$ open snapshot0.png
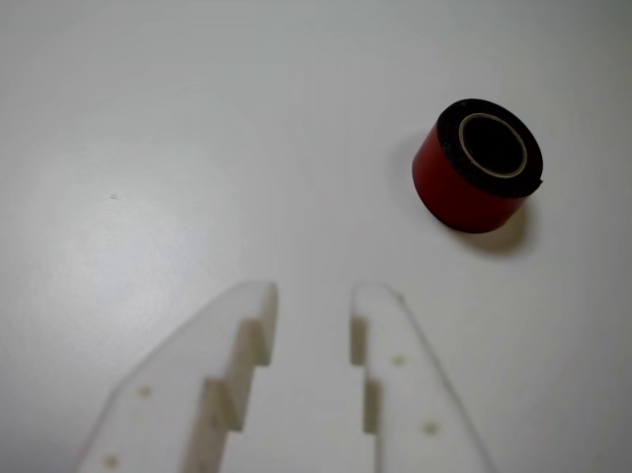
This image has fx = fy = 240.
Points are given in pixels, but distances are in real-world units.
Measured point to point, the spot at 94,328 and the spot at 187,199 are 0.117 m apart.
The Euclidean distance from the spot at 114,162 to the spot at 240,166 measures 0.108 m.
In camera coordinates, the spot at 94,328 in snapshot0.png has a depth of 0.176 m.
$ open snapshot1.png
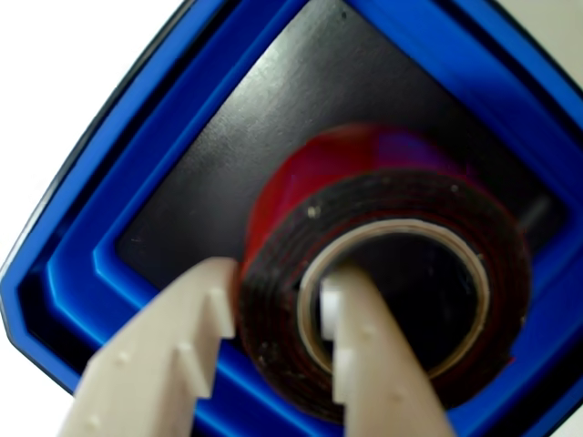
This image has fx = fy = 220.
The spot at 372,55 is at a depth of 0.145 m.
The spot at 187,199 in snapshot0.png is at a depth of 0.212 m.
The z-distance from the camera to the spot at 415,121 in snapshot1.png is 0.151 m.
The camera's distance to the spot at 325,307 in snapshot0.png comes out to 0.201 m.
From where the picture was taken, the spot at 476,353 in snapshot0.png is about 0.207 m away.
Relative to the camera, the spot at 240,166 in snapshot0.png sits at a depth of 0.228 m.
